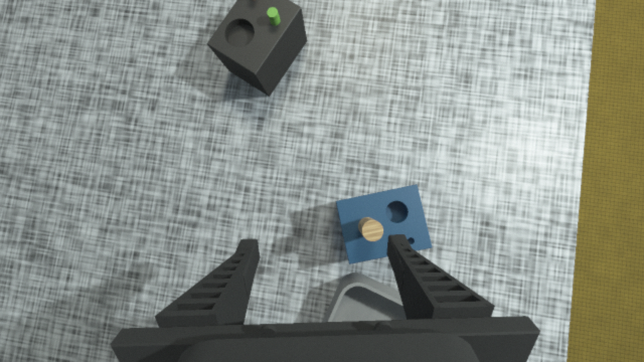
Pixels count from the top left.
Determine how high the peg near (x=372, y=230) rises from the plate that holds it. Approx. 28 mm
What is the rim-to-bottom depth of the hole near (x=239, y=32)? Approx. 7 mm
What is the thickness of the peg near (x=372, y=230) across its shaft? Approx. 13 mm
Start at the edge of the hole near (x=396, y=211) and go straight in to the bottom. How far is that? Approx. 10 mm
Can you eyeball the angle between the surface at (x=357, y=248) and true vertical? Approx. 90 degrees
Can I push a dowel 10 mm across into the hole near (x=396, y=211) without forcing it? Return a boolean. True
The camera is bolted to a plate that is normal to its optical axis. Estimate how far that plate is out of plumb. Approx. 85 degrees
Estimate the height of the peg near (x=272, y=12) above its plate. Approx. 9 mm
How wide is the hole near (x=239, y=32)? Approx. 23 mm
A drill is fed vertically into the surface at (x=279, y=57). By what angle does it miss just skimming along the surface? Approx. 0 degrees
